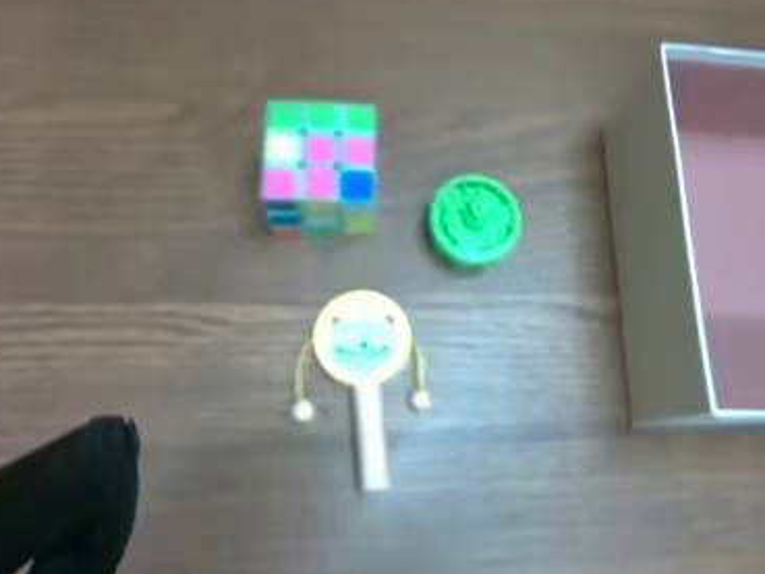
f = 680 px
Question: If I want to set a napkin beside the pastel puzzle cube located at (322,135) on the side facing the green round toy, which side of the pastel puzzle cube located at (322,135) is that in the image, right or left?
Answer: right

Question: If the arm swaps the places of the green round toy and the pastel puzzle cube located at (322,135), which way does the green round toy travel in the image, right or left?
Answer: left

